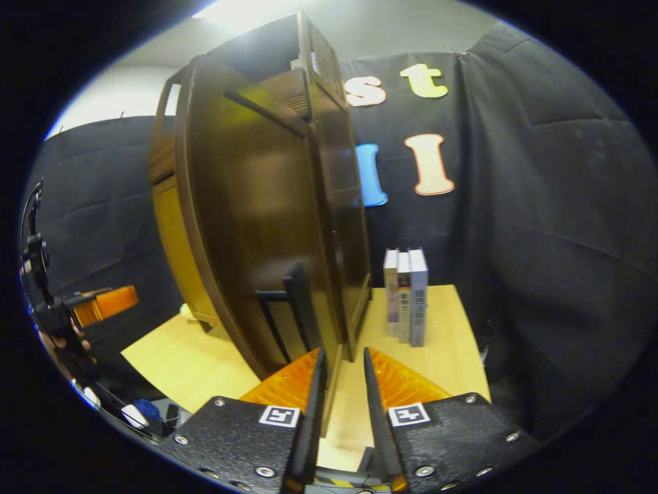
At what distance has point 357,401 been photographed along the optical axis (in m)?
0.351

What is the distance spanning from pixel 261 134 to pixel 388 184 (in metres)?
0.719

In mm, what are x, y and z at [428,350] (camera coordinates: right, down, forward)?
(247, 297, 457)

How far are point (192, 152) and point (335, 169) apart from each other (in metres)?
0.356

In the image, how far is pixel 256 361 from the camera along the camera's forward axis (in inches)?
5.46

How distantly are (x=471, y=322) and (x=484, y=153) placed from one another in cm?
81.0

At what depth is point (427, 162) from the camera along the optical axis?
0.759 meters

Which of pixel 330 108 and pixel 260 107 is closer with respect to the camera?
pixel 260 107

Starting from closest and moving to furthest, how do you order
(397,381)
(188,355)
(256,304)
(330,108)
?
(397,381), (256,304), (330,108), (188,355)

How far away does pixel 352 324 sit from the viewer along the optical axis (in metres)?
0.489

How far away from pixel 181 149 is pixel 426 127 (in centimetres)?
94.2

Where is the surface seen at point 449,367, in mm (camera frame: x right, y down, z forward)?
(272, 314, 376)

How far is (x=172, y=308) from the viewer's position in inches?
45.71

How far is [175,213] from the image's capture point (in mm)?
498

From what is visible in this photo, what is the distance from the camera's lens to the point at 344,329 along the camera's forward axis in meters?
0.442

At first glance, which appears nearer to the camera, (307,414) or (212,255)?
(307,414)

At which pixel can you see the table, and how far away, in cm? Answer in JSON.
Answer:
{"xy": [445, 329], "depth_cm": 51.2}

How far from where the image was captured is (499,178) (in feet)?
1.719
